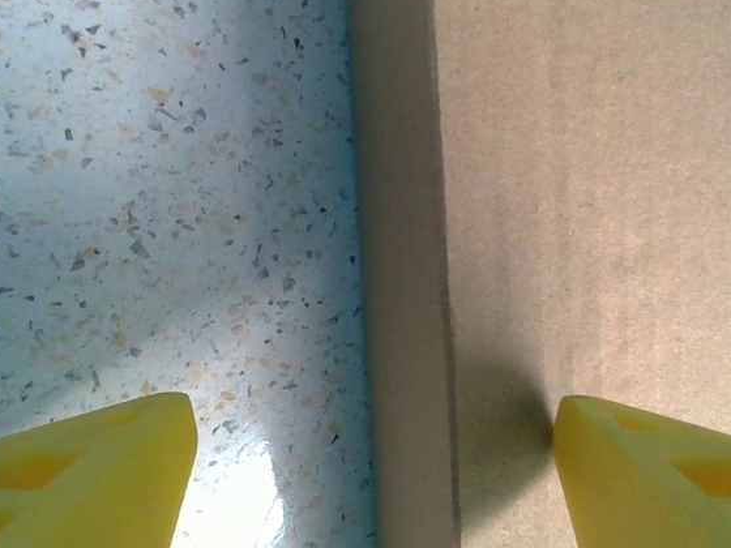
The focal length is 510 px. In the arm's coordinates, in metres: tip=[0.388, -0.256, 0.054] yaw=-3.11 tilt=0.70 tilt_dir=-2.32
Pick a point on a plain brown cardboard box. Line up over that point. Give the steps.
Plain brown cardboard box: pixel (571, 103)
Where the gripper would land: (292, 369)
Error right in the picture ≈ 0.037 m
Error up in the picture ≈ 0.060 m
Picture right, in the arm's axes = (cos(yaw), sin(yaw)) = (cos(-3.11), sin(-3.11)) = (-1.000, -0.032)
Picture up, in the arm's axes = (-sin(yaw), cos(yaw)) = (0.032, -1.000)
Move = error right · picture right + error up · picture up = 0.037 · (-1.000, -0.032) + 0.060 · (0.032, -1.000) = (-0.035, -0.061) m
New position = tip + move = (0.388, -0.256) + (-0.035, -0.061) = (0.353, -0.317) m
Length of the move = √((-0.035)² + (-0.061)²) = 0.070 m
Lined up before the move (within 0.02 m)? 0.070 ≥ 0.02, so no
